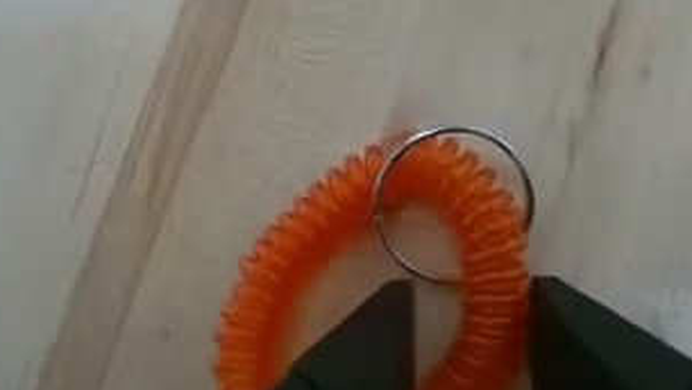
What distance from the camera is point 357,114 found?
0.122m

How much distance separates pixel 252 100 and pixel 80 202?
3.4 cm

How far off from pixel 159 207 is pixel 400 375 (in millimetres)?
60

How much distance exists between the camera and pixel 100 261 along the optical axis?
12.4cm

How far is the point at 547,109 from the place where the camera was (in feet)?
0.377

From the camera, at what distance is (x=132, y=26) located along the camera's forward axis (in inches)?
5.35

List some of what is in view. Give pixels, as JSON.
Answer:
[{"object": "small metal ring", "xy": [450, 205]}]

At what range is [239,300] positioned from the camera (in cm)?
11.4

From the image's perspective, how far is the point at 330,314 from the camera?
0.115 metres

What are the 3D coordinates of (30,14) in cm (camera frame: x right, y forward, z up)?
(-5.9, 14.1, 3.4)

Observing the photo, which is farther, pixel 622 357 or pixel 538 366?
pixel 538 366

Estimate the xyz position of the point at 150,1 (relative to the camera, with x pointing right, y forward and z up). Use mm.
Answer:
(-35, 137, 35)

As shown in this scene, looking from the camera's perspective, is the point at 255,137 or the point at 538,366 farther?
the point at 255,137

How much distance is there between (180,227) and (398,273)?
3.7cm

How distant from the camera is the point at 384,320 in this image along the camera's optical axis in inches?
3.49

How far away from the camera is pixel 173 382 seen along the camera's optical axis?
4.58 inches

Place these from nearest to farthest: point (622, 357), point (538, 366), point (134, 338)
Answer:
point (622, 357) → point (538, 366) → point (134, 338)
